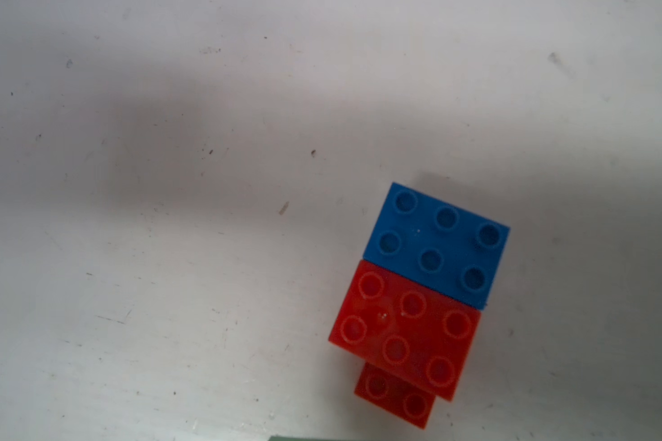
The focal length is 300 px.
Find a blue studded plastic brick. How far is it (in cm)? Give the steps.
Location: (438, 244)
Edges: (376, 221), (496, 269)
Span in the image = sqrt((496 - 376)^2 + (269 - 221)^2) = 129 px
Actual span: about 4.5 cm
Depth = focal length * actual span / span in the image = 300 * 4.5 / 129 = 10.5 cm
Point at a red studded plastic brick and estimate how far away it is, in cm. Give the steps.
Location: (405, 327)
Edges: (343, 303), (466, 357)
Span in the image = sqrt((466 - 343)^2 + (357 - 303)^2) = 134 px
Actual span: about 4.6 cm
Depth = focal length * actual span / span in the image = 300 * 4.6 / 134 = 10.3 cm
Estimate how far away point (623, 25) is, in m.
0.135
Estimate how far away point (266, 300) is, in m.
0.144
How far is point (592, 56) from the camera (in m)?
0.136
